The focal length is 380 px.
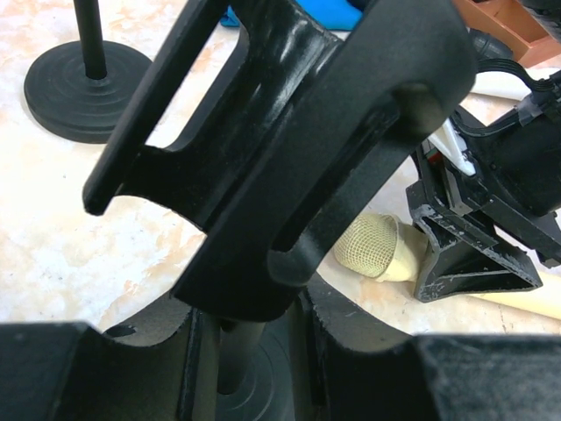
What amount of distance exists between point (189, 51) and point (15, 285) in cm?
22.8

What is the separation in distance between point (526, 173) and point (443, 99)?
5.85 inches

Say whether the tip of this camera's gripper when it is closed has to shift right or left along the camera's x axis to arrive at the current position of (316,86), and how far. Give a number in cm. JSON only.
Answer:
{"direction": "right", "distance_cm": 1.6}

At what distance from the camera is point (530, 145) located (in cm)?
19.0

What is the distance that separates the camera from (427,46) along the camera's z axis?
68 millimetres

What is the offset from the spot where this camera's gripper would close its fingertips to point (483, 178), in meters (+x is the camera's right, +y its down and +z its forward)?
(0.108, -0.035, 0.040)

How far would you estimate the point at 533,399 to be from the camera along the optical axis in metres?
0.032

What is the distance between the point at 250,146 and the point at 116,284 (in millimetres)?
202

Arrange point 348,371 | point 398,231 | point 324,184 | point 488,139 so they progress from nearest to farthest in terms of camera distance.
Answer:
point 348,371, point 324,184, point 488,139, point 398,231

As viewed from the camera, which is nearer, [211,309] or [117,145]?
[117,145]

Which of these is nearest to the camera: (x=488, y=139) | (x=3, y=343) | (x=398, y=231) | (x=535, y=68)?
(x=3, y=343)

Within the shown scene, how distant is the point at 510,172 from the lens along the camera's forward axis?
19.7cm

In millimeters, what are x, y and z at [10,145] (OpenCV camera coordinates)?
(-204, -49, 269)

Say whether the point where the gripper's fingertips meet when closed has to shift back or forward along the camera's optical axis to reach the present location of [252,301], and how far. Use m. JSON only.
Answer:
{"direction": "back", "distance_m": 0.064}

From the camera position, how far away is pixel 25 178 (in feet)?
0.849

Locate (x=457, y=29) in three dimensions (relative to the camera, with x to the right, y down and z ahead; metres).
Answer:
(0.031, -0.032, 0.069)

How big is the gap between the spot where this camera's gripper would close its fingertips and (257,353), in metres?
0.086

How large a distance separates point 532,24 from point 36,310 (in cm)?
65.1

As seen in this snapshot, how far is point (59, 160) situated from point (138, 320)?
243mm

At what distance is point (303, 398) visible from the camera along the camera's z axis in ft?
0.310

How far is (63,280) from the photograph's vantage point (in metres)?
0.230

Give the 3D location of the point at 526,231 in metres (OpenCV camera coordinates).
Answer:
(0.125, 0.011, 0.200)

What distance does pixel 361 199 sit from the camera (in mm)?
84

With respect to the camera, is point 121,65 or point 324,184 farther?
point 121,65

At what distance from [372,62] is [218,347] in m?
0.081

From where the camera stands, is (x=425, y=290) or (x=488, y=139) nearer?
(x=488, y=139)

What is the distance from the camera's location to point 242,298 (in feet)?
0.274
